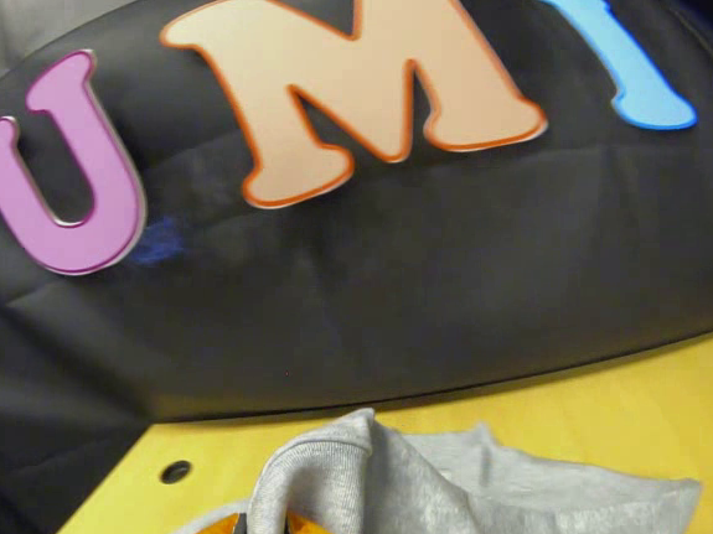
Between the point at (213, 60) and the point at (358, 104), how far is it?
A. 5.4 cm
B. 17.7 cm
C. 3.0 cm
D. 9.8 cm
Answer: B
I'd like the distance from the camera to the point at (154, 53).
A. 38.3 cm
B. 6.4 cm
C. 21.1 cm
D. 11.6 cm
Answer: A
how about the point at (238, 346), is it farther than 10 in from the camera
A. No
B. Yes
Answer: B
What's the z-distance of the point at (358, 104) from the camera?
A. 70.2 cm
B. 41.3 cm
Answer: B
